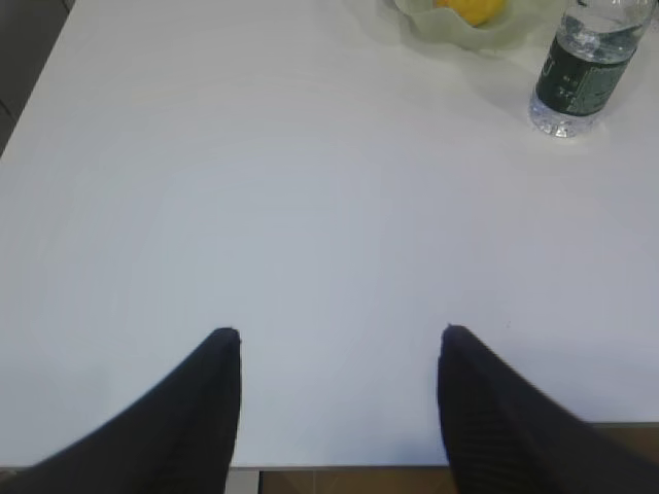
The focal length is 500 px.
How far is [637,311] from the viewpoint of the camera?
346 millimetres

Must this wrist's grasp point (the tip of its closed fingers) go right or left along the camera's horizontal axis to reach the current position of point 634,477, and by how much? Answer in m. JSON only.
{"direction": "right", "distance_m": 0.036}

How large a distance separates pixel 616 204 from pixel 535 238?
0.07 metres

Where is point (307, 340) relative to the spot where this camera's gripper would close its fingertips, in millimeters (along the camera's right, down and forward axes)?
(-17, 42, 218)

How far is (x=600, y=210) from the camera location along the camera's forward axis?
39.2 cm

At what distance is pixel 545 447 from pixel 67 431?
0.32 m

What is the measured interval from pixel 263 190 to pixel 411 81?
0.18 meters

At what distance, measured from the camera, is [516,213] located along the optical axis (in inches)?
15.40

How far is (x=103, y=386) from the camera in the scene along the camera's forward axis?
0.32 meters

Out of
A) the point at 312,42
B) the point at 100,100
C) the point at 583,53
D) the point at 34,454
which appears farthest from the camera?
the point at 312,42

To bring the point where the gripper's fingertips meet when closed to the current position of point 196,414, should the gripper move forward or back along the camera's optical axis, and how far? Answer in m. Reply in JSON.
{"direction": "back", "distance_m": 0.035}

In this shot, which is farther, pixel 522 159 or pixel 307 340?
pixel 522 159

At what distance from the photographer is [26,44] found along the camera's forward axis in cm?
76.8

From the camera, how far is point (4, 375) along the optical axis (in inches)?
12.99

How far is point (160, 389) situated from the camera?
0.09 metres

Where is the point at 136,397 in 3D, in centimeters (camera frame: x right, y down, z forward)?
(-12.1, 10.5, 32.0)

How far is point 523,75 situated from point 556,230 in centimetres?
17.2

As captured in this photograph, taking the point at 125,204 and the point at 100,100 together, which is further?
the point at 100,100

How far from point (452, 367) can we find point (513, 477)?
30mm

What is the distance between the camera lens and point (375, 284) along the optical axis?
0.36 meters

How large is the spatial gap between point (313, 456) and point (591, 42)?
33.3 centimetres

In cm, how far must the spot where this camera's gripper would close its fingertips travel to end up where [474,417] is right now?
3.6

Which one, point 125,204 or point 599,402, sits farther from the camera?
point 125,204

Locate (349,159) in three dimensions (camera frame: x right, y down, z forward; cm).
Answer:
(1.7, -6.0, 42.4)

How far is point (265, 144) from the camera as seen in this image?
434 mm

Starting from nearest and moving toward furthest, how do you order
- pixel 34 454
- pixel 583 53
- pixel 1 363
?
pixel 34 454
pixel 1 363
pixel 583 53

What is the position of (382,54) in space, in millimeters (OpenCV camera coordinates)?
(52, -172, 497)
